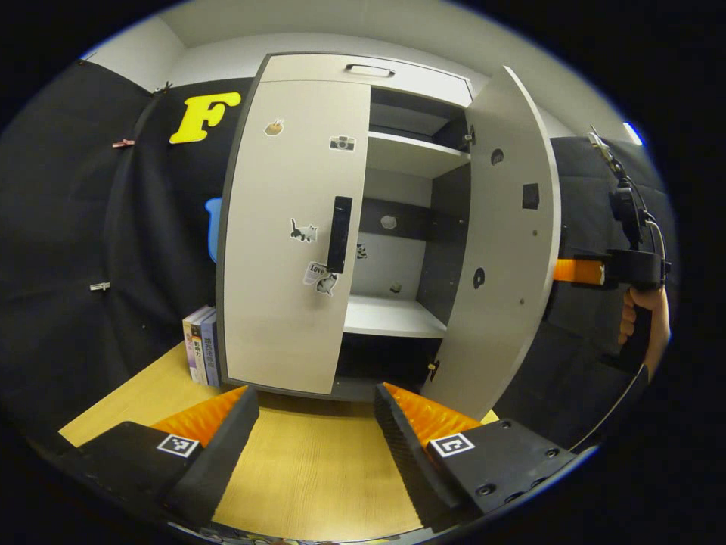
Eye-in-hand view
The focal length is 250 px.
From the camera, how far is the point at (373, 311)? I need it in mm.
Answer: Somewhere near 617mm.
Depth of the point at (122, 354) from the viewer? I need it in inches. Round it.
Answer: 24in from the camera.
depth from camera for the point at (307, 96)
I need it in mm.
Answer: Close to 371mm.
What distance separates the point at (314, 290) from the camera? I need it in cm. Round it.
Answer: Somewhere near 45cm.
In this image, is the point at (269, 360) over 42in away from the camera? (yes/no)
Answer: no
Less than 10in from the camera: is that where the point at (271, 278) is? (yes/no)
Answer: no
